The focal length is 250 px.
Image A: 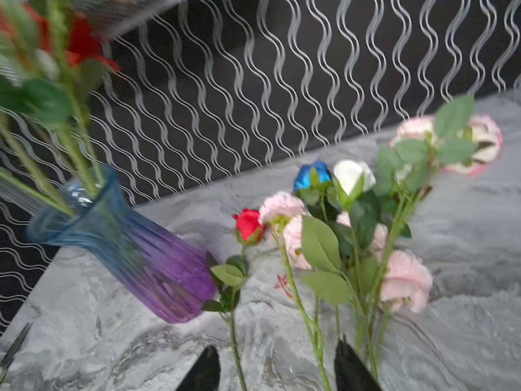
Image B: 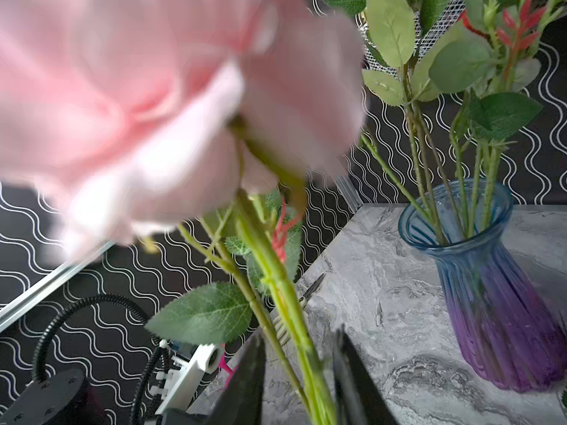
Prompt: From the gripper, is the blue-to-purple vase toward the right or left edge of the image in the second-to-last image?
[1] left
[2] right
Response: [1] left

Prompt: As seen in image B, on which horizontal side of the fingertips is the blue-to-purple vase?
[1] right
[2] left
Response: [1] right

